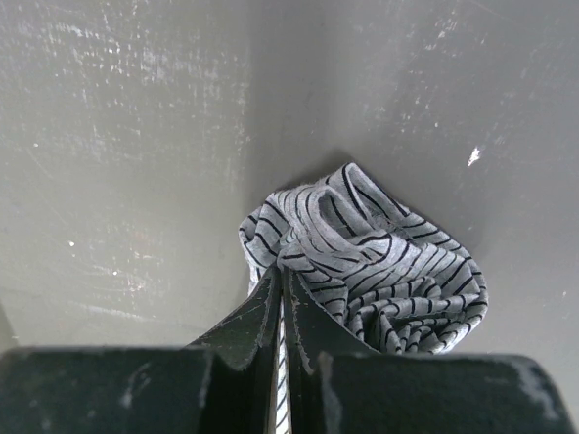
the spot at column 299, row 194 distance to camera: 13 centimetres.
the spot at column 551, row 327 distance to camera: 16 centimetres.
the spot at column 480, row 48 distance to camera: 10 centimetres.
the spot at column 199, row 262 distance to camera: 16 centimetres.
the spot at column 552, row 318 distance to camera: 16 centimetres.
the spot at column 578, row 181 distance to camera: 12 centimetres.
